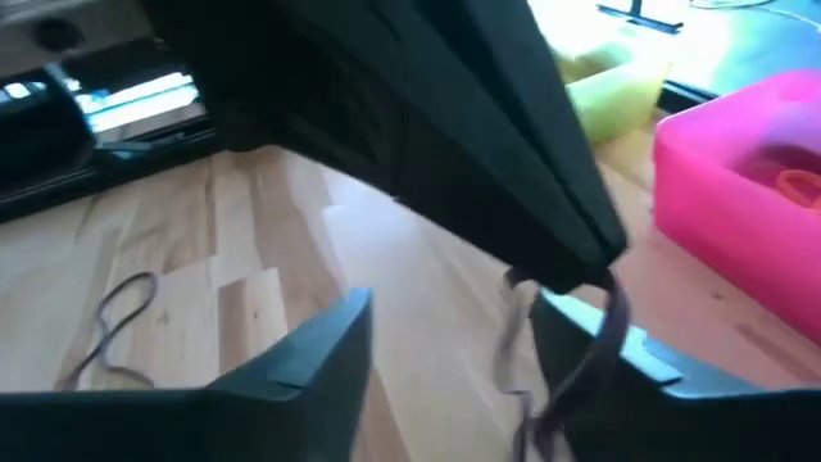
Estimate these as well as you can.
gripper-frame up/down to the pink basket at x=745, y=139 (centimetres; use signs: + is down) = -1.7
required lateral move for the pink basket at x=745, y=139 = right
fingers to the pink basket at x=745, y=139 forward along the tool axis (centimetres) = 18.7
